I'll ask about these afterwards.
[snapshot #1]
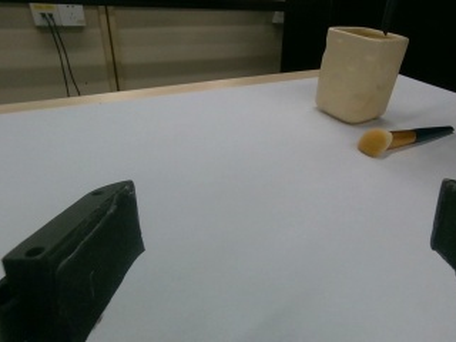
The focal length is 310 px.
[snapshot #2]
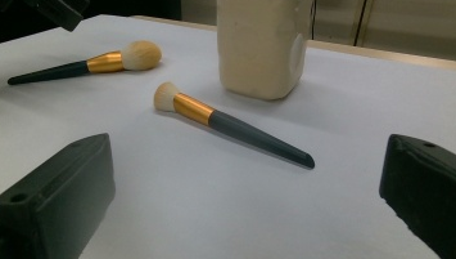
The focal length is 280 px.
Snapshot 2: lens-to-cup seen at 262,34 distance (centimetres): 25.6
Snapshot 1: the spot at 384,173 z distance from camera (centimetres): 30.4
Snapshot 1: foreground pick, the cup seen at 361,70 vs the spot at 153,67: cup seen at 361,70
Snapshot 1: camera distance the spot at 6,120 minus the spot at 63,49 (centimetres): -94.8
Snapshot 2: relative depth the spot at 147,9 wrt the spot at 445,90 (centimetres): 97.7
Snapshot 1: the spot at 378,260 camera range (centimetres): 20.8
